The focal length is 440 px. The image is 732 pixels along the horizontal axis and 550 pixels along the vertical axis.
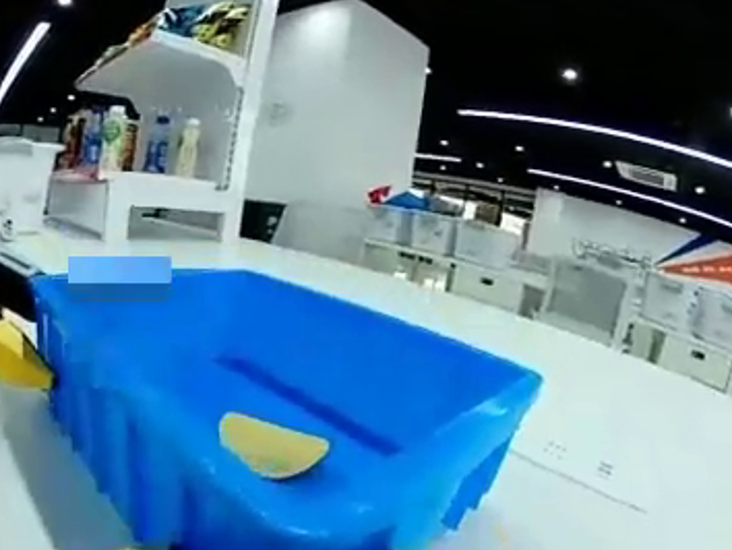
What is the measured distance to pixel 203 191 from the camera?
107.0 centimetres

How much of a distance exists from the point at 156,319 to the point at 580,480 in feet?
0.975

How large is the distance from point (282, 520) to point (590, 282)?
2167 mm

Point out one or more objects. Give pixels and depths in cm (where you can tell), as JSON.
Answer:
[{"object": "white shelf", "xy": [172, 133]}, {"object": "blue box", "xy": [288, 414], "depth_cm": 24.3}]

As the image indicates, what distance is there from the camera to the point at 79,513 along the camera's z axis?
12.5 centimetres

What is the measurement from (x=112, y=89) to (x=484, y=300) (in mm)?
1996

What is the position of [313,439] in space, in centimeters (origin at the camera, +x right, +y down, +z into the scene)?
(-2.6, 8.6, 21.6)

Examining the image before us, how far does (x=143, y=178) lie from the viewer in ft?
3.026

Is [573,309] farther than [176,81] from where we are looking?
Yes

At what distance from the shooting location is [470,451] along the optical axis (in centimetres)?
10.9

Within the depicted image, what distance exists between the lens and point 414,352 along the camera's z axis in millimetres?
226

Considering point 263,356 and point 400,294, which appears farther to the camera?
point 400,294

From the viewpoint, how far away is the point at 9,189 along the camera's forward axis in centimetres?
76.2

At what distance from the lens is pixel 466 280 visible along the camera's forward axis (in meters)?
2.361

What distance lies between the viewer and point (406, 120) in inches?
135.73

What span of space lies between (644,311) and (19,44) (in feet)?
19.907

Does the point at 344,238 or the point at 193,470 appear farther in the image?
the point at 344,238

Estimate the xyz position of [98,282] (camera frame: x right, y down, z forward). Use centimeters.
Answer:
(-15.6, 0.0, 22.2)
